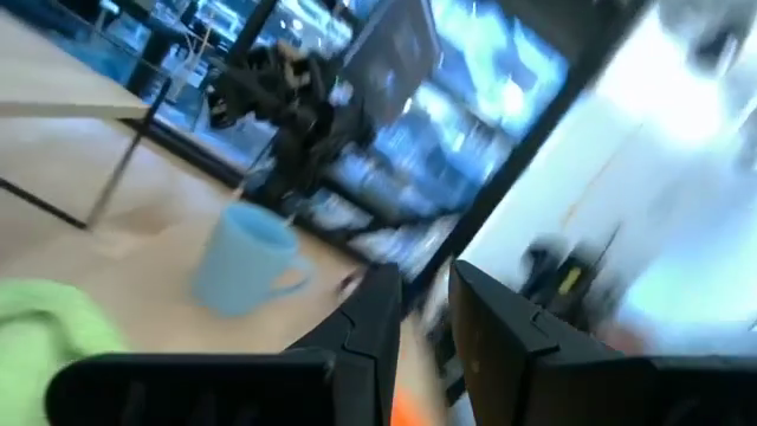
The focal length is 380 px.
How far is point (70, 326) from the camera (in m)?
0.256
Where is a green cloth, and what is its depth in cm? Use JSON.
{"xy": [56, 329], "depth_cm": 24.5}
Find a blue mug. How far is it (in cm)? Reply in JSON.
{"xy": [251, 246], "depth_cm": 37.6}
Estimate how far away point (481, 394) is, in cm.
7.2
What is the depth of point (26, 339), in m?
0.231
